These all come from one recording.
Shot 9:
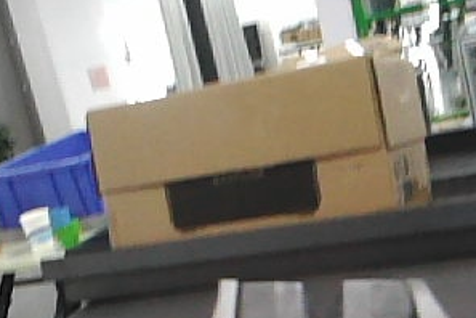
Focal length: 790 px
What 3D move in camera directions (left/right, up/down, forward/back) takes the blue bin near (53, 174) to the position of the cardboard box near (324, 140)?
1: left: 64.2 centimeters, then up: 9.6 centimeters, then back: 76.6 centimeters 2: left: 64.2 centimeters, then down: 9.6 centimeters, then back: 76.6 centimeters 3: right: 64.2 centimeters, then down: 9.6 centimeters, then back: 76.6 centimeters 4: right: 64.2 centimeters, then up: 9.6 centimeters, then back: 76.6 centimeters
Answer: 4
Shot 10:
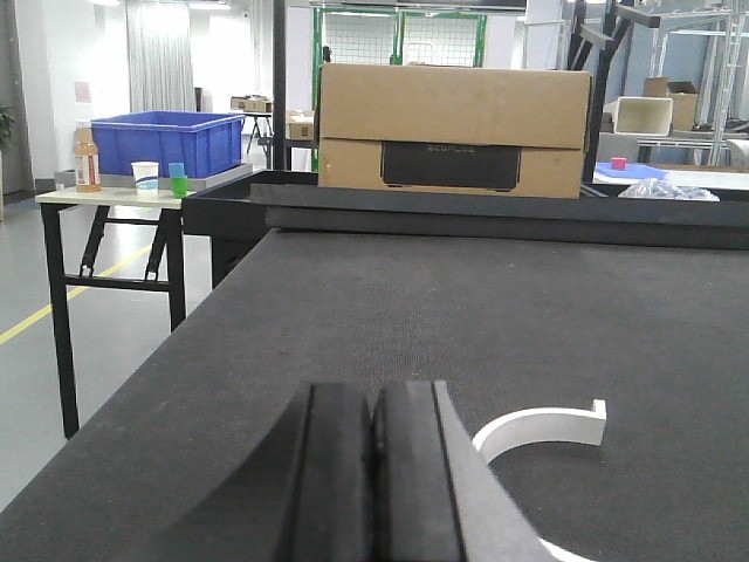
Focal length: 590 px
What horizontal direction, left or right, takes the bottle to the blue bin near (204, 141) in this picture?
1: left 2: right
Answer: 2
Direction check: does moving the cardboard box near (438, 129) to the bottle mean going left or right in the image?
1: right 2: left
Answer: 2
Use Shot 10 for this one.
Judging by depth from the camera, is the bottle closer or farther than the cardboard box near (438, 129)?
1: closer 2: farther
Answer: 2
